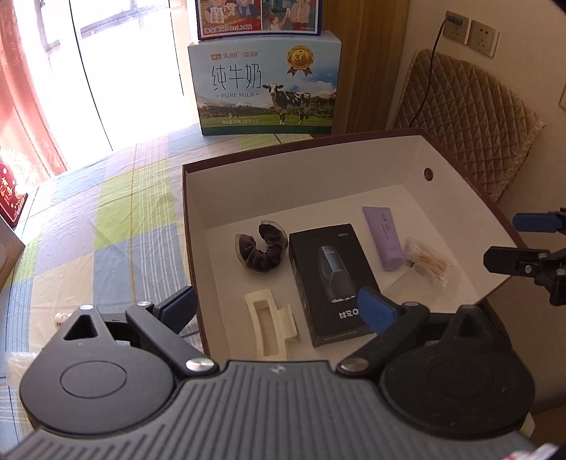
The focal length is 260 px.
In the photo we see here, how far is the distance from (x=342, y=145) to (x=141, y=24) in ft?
4.67

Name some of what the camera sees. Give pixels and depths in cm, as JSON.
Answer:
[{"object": "open cardboard box", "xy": [353, 170], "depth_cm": 35.6}, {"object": "black shaver package", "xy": [330, 279], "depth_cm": 26.4}, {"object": "quilted cushion", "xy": [466, 120], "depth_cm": 51.2}, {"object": "dark scrunchie", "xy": [262, 256], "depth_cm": 29.7}, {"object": "purple tube", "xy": [383, 235], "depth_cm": 32.8}, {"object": "plaid cloth", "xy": [105, 219], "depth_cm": 37.4}]

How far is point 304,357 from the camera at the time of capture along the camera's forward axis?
0.25 metres

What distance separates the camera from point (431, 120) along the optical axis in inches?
24.18

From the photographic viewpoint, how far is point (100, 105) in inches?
45.34

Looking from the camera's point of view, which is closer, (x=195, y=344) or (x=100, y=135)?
(x=195, y=344)

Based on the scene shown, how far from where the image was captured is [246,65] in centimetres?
40.0

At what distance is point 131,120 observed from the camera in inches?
52.65

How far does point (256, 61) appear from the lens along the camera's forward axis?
39.5cm

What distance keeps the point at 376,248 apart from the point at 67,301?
1.466ft

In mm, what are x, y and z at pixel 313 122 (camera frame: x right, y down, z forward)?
(71, -204, 491)

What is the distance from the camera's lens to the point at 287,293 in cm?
30.0

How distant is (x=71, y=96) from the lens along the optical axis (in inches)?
39.05

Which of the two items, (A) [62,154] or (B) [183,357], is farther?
(A) [62,154]

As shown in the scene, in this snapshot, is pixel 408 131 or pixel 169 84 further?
pixel 169 84

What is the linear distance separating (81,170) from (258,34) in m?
0.47

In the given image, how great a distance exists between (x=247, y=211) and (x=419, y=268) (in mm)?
243

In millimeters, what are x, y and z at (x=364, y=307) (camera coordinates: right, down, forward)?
(45, 43, 127)
